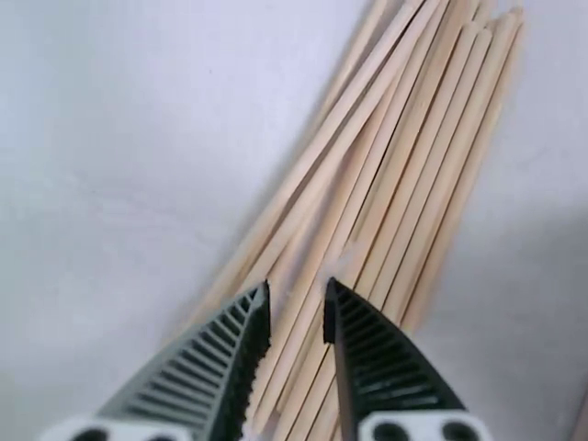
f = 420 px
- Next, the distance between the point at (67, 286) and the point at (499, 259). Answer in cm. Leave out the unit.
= 16
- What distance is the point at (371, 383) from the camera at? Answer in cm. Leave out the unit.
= 9
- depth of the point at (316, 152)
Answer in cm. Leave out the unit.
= 15
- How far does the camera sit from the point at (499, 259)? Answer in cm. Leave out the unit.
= 16
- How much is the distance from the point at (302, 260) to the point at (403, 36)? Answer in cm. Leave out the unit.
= 9
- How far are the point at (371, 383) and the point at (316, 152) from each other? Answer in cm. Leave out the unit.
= 9
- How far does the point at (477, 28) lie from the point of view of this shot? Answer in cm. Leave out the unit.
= 15
